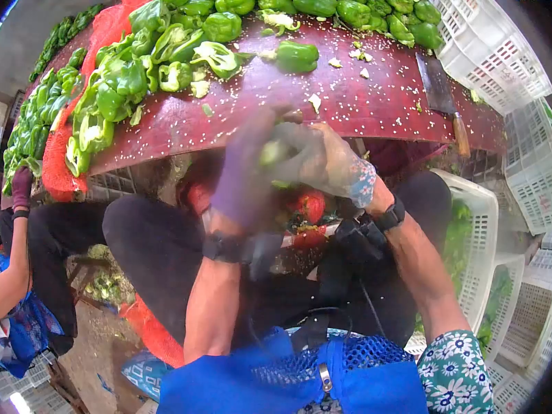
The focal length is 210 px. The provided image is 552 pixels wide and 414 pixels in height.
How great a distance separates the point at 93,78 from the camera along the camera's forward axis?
1.014ft

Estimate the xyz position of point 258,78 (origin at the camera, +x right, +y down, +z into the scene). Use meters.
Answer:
(-0.028, -0.238, 0.340)

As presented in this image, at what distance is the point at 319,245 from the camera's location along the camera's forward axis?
0.368 m

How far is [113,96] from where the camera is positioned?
27.5 centimetres

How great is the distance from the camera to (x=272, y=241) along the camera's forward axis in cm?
26.3

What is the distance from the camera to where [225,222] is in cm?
24.2

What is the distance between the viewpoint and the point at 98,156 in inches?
13.58

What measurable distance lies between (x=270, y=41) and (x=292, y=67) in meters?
0.103

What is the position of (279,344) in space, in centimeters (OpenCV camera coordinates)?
(0.9, 20.6, 27.1)

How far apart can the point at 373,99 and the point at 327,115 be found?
0.346ft

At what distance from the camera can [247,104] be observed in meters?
0.339

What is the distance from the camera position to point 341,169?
0.212 metres

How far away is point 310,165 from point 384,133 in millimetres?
208

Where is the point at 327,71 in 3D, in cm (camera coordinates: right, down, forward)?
(10.1, -25.4, 33.3)

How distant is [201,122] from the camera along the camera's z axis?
0.341 metres

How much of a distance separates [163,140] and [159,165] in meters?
0.399
